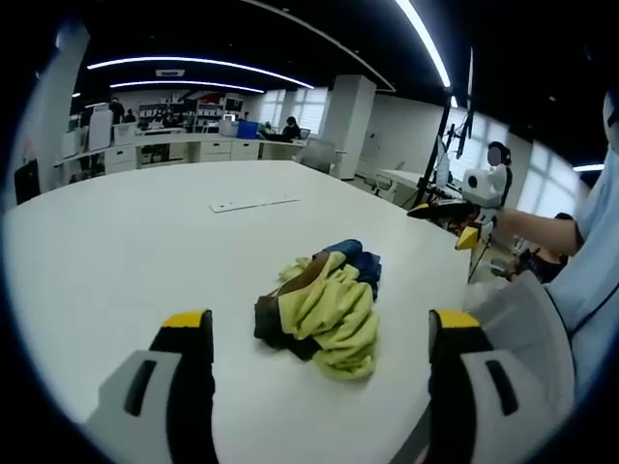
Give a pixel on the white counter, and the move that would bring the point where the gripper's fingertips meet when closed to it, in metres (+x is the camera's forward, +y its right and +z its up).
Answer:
(145, 242), offset (0.177, -0.347, 0.022)

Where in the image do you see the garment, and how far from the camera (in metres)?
(324, 307), 0.212 metres

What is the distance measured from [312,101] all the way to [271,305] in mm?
6187

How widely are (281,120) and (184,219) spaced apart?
6.54 m

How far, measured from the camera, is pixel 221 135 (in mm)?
2399

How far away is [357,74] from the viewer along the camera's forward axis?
3.46m

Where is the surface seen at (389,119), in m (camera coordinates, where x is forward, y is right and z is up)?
(4.366, 1.767, 2.718)

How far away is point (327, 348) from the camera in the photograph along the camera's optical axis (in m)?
0.19

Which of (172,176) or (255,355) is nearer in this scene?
(255,355)

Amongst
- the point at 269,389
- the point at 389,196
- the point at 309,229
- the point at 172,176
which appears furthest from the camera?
the point at 389,196

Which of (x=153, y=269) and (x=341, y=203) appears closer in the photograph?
(x=153, y=269)

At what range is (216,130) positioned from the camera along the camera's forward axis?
497.9cm

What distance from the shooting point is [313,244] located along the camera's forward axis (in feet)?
1.47

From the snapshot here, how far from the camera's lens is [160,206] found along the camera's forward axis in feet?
1.41

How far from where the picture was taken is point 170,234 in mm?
349

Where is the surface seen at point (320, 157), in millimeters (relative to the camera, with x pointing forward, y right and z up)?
(2975, 32, 1080)

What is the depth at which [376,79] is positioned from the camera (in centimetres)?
363.1

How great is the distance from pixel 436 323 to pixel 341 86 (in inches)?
192.12

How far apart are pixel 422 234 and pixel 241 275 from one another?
0.60m
